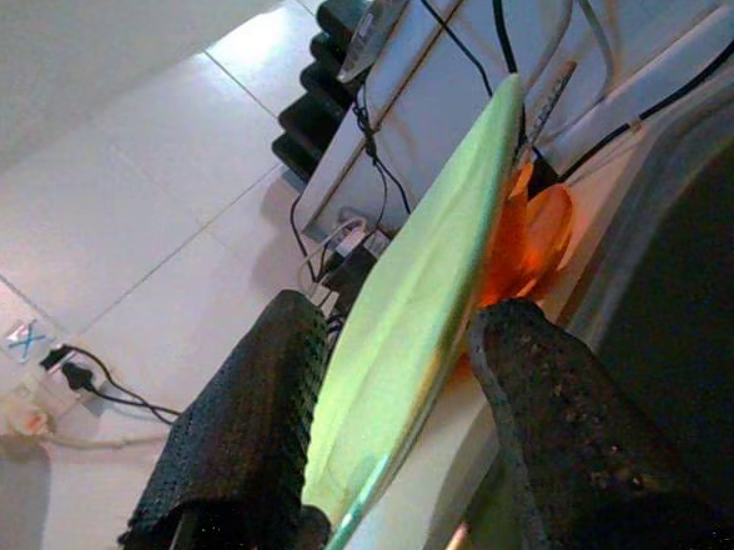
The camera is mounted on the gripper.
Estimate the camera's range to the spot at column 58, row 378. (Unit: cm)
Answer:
I'd say 75.2 cm.
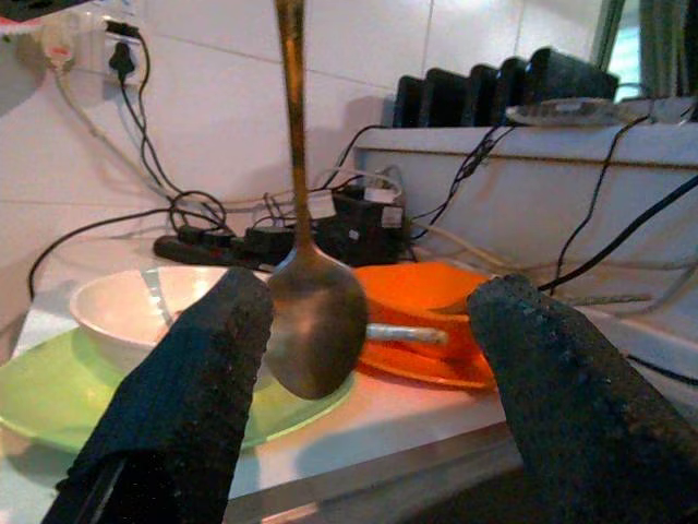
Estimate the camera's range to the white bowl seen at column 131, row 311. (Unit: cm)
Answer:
I'd say 32.0 cm.
